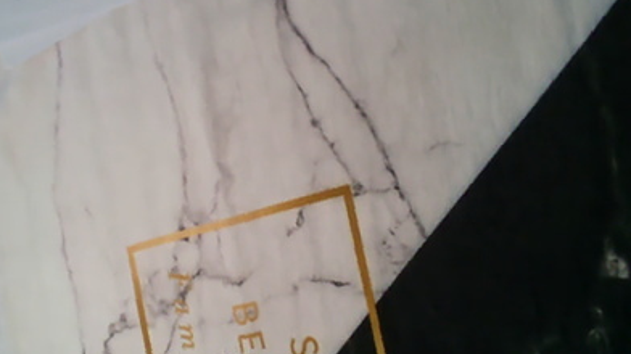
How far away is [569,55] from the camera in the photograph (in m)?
0.36

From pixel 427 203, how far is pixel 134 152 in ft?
0.66

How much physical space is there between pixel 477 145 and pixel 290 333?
0.521 ft

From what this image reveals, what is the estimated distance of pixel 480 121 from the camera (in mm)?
380

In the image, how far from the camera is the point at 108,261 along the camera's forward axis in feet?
1.64

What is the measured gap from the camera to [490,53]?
375mm

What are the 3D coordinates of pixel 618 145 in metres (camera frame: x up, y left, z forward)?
(0.015, -0.140, 0.355)

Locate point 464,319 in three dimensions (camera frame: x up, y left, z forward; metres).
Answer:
(-0.075, -0.078, 0.394)

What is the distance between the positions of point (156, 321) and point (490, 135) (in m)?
0.25

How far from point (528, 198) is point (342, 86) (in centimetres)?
11.6

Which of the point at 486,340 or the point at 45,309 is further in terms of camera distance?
the point at 45,309

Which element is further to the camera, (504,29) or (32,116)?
(32,116)

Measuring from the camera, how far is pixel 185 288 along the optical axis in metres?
0.47

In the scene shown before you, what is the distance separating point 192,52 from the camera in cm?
45.2

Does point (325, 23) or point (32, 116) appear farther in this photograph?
point (32, 116)

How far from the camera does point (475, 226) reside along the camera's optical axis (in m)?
0.39

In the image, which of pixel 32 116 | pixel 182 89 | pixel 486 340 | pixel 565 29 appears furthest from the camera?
pixel 32 116

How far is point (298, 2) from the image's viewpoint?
0.42 m

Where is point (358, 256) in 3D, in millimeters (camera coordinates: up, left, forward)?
(-45, -24, 417)

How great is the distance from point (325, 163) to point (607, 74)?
0.493 feet

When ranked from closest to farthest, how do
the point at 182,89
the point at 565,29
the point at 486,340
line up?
the point at 565,29 → the point at 486,340 → the point at 182,89

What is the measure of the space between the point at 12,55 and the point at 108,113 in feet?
0.33

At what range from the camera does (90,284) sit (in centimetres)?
50.7
